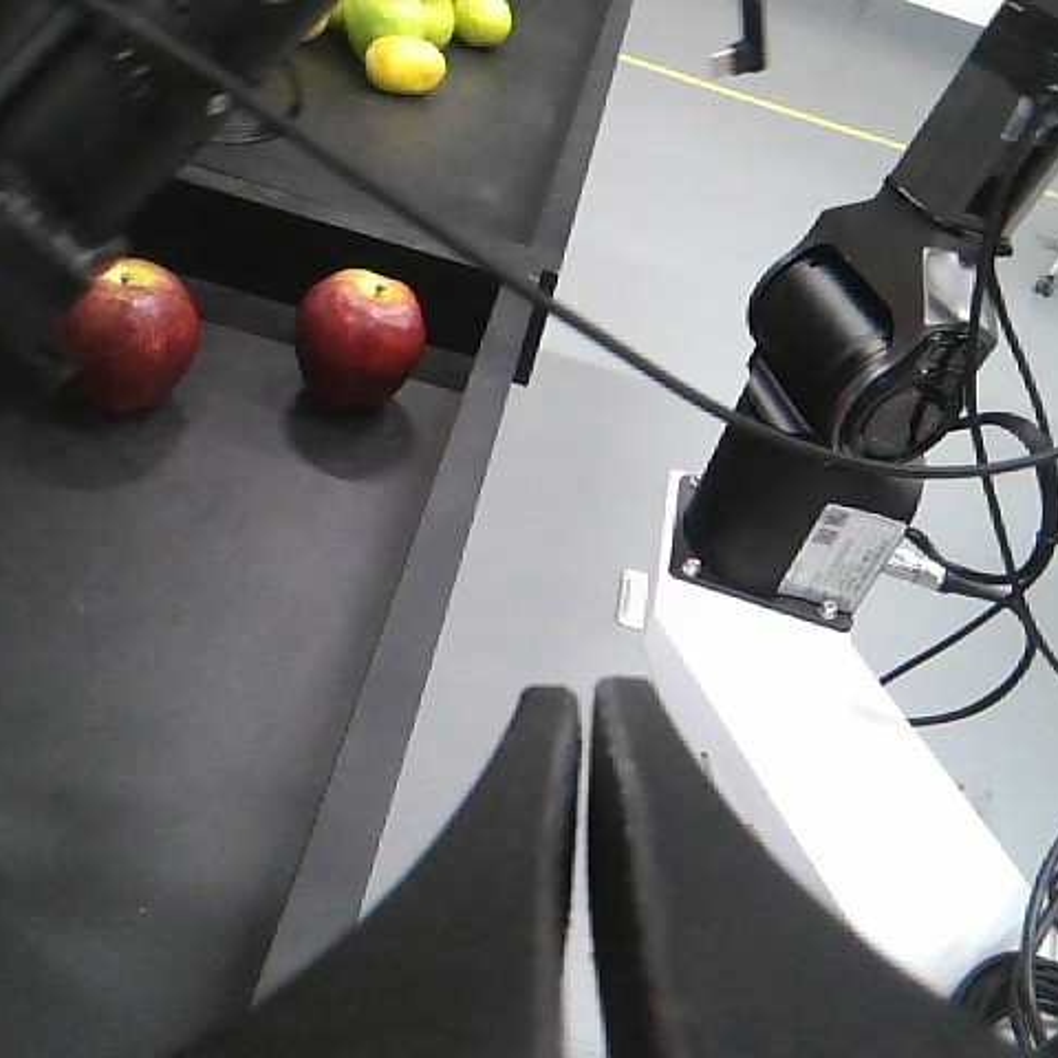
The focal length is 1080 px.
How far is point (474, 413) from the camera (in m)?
0.60
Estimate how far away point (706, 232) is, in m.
2.73
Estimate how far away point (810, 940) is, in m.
0.07
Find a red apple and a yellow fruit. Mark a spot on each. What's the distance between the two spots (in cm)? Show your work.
Red apple: pixel (360, 331), depth ≈ 63.6 cm
Yellow fruit: pixel (404, 65), depth ≈ 105.5 cm
Offset in the image plane ≈ 32.1 cm
Depth offset = 105.5 − 63.6 = 41.9 cm
Total distance = √(offset in the image plane² + depth offset²) = √(32.1² + 41.9²) = 52.8 cm
